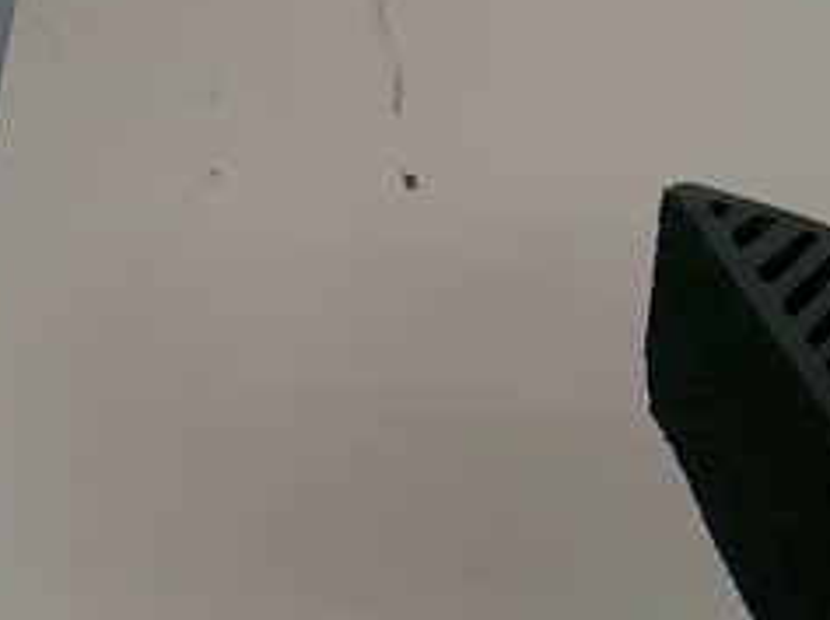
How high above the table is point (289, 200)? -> Point (289, 200) is 0 centimeters above the table.
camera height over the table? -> The camera is 31 centimeters above the table.
